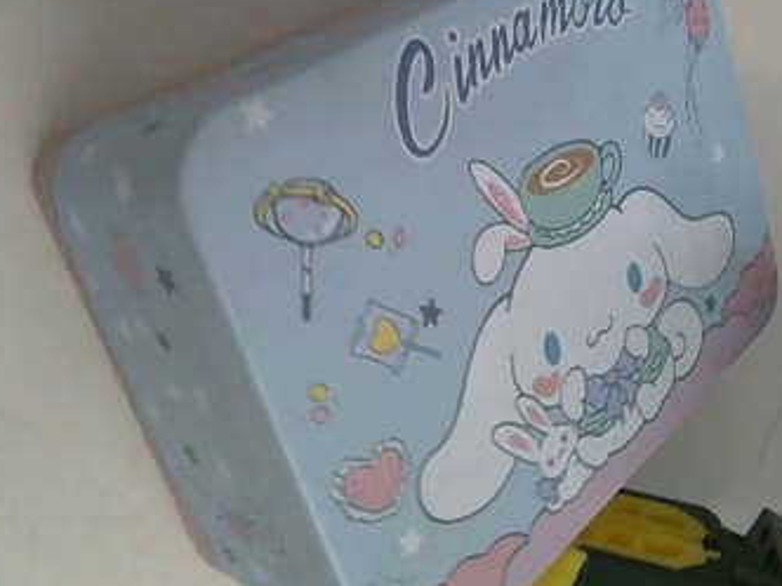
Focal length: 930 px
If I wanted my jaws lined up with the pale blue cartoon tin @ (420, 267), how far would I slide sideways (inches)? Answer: About 0.5 in to the right, I think.
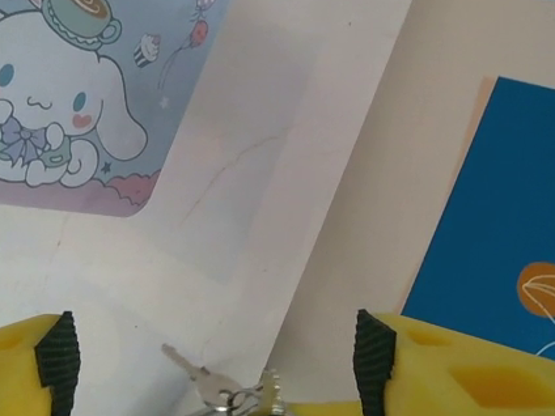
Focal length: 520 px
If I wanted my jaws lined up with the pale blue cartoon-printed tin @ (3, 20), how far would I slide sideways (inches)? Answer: About 2.7 in to the left, I think.
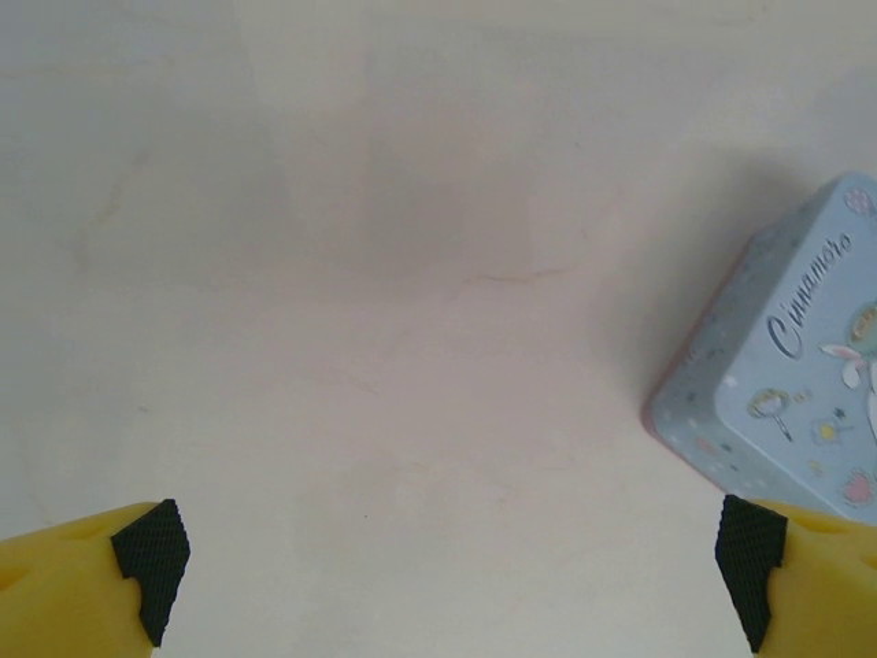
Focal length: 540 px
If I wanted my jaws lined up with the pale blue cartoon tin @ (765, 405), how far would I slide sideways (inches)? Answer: About 5.9 in to the right, I think.
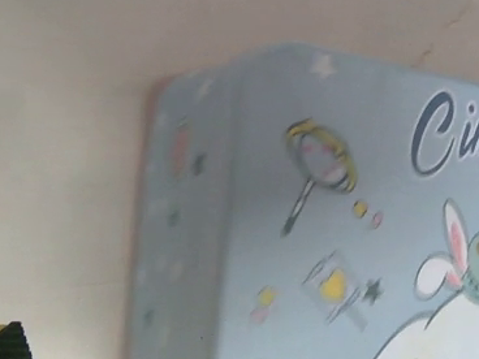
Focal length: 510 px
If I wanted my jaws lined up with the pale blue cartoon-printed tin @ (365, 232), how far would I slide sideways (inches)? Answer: About 0.8 in to the right, I think.
